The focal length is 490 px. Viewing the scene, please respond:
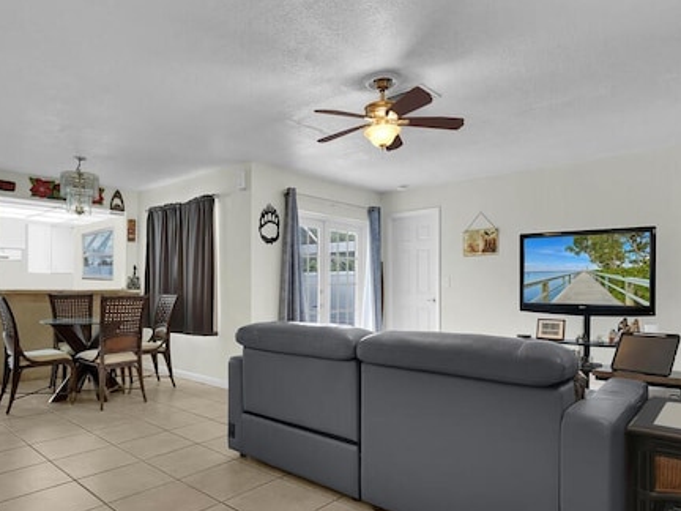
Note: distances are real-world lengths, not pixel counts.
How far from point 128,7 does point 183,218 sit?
3501 millimetres

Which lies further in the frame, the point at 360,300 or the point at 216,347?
the point at 360,300

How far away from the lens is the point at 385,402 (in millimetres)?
2118

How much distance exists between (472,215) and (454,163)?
3.22 feet

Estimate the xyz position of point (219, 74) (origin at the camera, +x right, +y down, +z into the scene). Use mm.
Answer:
(-746, -1092, 2976)

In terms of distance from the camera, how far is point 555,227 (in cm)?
539

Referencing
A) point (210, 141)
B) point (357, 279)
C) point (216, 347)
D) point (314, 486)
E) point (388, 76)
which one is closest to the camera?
point (314, 486)

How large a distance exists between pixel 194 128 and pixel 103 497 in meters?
2.80

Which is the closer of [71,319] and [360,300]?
[71,319]

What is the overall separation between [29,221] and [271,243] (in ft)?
18.0

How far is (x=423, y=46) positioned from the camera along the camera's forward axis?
106 inches

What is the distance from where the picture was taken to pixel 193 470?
2614mm

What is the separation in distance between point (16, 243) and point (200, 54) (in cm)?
698

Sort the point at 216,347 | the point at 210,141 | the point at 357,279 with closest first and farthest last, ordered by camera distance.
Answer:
the point at 210,141 < the point at 216,347 < the point at 357,279

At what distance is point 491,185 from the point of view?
5.89m

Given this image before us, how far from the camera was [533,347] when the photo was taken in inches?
70.6

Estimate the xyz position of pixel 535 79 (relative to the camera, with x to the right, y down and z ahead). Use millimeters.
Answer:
(1191, -1081, 3228)

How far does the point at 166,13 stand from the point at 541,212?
443 centimetres

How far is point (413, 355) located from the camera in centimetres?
202

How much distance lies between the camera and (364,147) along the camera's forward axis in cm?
455

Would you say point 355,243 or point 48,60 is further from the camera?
point 355,243

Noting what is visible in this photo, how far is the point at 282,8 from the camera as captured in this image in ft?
7.54

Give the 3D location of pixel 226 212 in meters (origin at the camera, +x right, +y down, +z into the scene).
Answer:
(-1.25, -0.46, 5.20)
